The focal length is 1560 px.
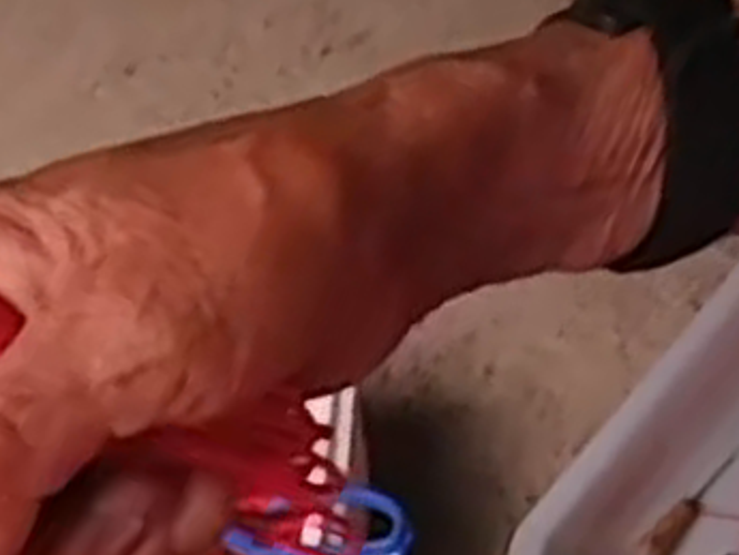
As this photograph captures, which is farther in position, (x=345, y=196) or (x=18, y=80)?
(x=18, y=80)

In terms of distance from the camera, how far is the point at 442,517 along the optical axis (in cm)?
100.6

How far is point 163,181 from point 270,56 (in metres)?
1.11

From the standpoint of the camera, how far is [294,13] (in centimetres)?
134.0

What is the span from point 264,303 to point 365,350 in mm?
41

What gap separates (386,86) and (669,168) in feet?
0.23

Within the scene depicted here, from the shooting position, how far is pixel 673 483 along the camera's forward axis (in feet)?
3.33

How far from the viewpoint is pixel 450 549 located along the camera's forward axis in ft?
3.30

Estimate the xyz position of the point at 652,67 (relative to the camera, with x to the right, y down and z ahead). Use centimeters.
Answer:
(5.8, -4.3, 31.7)

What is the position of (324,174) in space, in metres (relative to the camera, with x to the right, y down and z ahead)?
(-0.007, -0.018, 0.273)

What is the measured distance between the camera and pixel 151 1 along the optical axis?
1.43 metres

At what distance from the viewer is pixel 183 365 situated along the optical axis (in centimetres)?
25.7

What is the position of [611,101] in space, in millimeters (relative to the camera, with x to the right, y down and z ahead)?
(49, -36, 313)

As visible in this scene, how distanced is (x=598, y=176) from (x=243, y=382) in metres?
0.10

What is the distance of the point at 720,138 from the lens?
0.33m

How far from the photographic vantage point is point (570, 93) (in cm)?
31.1

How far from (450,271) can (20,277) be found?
0.08 m

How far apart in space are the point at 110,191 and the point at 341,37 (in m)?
1.07

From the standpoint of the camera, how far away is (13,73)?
1.38m
